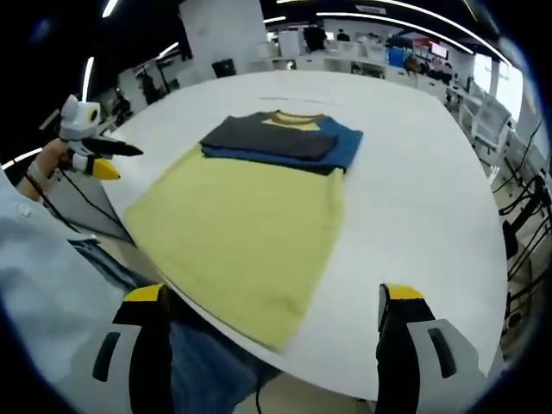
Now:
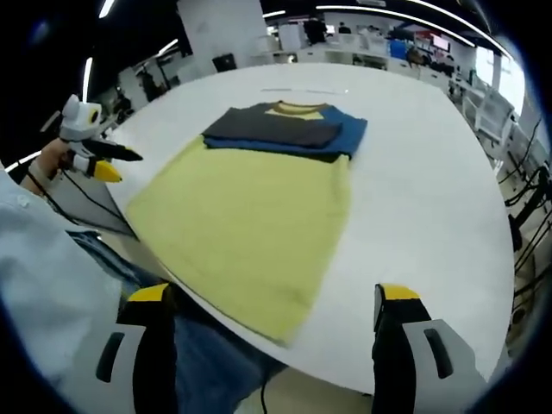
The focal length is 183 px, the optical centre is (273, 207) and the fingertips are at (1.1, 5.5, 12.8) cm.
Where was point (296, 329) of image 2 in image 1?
[290, 337]
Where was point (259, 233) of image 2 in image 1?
[255, 243]
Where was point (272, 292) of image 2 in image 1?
[267, 301]
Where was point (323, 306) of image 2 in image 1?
[315, 315]
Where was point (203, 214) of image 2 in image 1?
[201, 223]
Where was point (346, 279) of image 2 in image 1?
[339, 289]
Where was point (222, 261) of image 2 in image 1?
[219, 270]
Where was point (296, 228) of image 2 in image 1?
[291, 239]
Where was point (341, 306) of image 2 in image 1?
[334, 315]
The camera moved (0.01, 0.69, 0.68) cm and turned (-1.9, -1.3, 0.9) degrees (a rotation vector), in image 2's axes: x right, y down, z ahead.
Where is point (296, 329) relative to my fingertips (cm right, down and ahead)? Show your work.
In image 1: (290, 337)
Lens distortion: too large to triangulate
Depth ~ 13.4 cm
Right of the camera ~ 2.1 cm
Down from the camera ~ 10.7 cm
Offset = (right, down, depth) - fingertips = (2.1, 10.7, 13.4) - (1.1, 5.5, 12.8) = (1.0, 5.2, 0.6) cm
Between the fingers? no
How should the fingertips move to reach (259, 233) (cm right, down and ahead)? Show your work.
In image 1: (255, 243)
Lens distortion: small
Corrected for the turn = (255, 243) rotated by (1.9, 1.3, -0.9) degrees = (260, 237)
Disparity in y = 237 - 233 = 4 px, too small to triangulate
Depth ~ 20.5 cm
Right of the camera = (x - centre x) * depth / focal length = (259 - 273) * 20.5 / 183 = -1.6 cm
Down from the camera = (y - centre y) * depth / focal length = (233 - 207) * 20.5 / 183 = 2.9 cm
Offset = (right, down, depth) - fingertips = (-1.6, 2.9, 20.5) - (1.1, 5.5, 12.8) = (-2.7, -2.6, 7.7) cm
Between the fingers? no
